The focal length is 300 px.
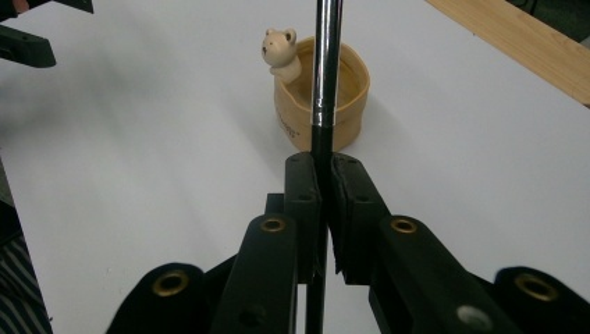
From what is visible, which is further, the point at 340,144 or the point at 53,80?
the point at 53,80

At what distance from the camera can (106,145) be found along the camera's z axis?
0.310 meters

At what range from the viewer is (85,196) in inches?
11.26

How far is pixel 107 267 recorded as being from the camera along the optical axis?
255mm

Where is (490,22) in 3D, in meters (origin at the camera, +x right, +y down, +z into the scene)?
(0.242, -0.178, 0.371)

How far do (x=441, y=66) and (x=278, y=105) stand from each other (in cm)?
19.3

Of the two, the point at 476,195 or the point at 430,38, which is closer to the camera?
the point at 476,195

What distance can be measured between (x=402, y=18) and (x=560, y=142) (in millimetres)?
208

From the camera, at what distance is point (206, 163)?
292 millimetres

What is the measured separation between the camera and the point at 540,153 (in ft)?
0.888

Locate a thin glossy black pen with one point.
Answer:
(326, 63)

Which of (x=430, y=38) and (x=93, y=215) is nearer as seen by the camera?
(x=93, y=215)

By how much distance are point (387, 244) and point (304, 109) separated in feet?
0.527

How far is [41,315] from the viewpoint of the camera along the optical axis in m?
0.254

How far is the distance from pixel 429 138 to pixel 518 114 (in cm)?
9.1

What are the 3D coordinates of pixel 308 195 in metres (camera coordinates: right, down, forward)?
(0.004, 0.008, 0.080)

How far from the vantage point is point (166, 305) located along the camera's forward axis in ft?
0.175

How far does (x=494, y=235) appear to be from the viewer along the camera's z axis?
0.800 ft
